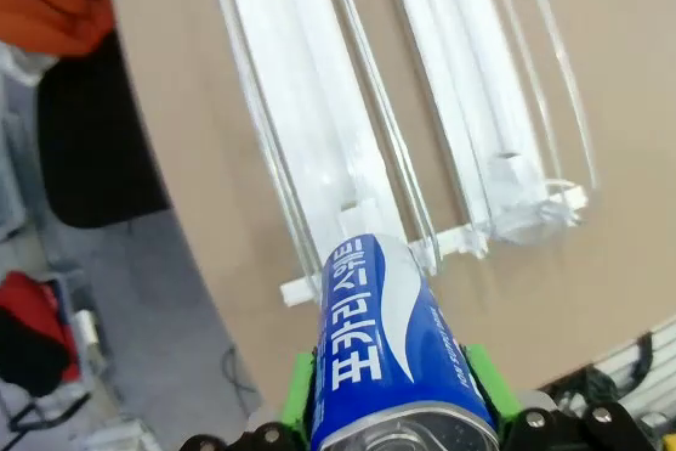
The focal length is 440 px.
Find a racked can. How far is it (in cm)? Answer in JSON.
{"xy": [403, 437], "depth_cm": 10.2}
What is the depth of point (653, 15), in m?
0.306
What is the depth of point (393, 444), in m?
0.103
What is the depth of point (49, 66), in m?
0.664
